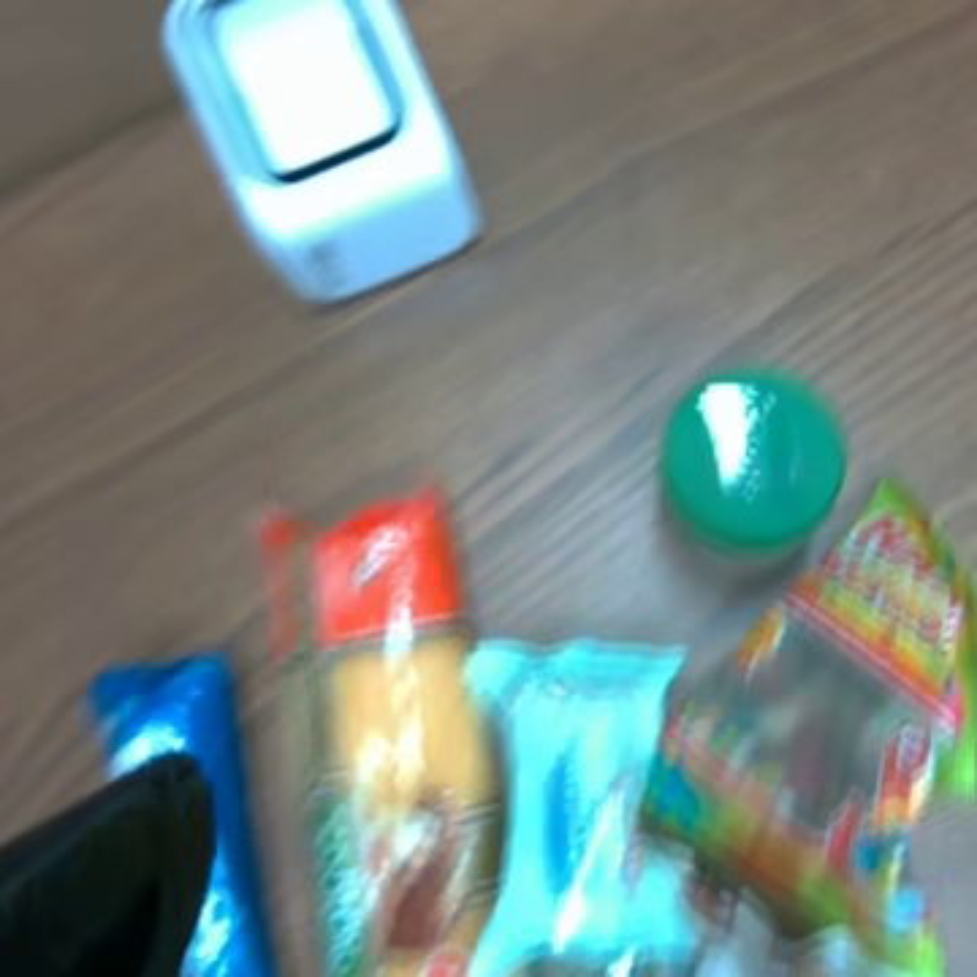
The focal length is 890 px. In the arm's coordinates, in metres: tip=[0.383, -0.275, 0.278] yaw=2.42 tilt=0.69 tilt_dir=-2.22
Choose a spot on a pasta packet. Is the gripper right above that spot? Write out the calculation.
Pasta packet: pixel (815, 734)
Spot straight below the gripper: (640, 730)
Gap right in the picture ≈ 0.064 m
Gap up in the picture ≈ -0.001 m
Picture right, in the arm's axes = (cos(yaw), sin(yaw)) = (cos(2.42), sin(2.42)) = (-0.751, 0.661)
Picture up, in the arm's axes = (-sin(yaw), cos(yaw)) = (-0.661, -0.751)
Move = gap right × picture right + gap up × picture up = 0.064 × (-0.751, 0.661) + (-0.001) × (-0.661, -0.751) = (-0.047, 0.043) m
New position = tip + move = (0.383, -0.275) + (-0.047, 0.043) = (0.336, -0.232) m
Distance to move = √((-0.047)² + 0.043²) = 0.064 m
Lined up (within 0.02 m)? 0.064 ≥ 0.02, so no
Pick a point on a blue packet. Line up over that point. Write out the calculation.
Blue packet: pixel (164, 704)
Spot straight below the gripper: (640, 730)
Gap right in the picture ≈ -0.192 m
Gap up in the picture ≈ 0.007 m
Picture right, in the arm's axes = (cos(yaw), sin(yaw)) = (cos(2.42), sin(2.42)) = (-0.751, 0.661)
Picture up, in the arm's axes = (-sin(yaw), cos(yaw)) = (-0.661, -0.751)
Move = gap right × picture right + gap up × picture up = -0.192 × (-0.751, 0.661) + 0.007 × (-0.661, -0.751) = (0.140, -0.132) m
New position = tip + move = (0.383, -0.275) + (0.140, -0.132) = (0.523, -0.407) m
Distance to move = √(0.140² + (-0.132)²) = 0.192 m
Lined up before moving (within 0.02 m)? 0.192 ≥ 0.02, so no
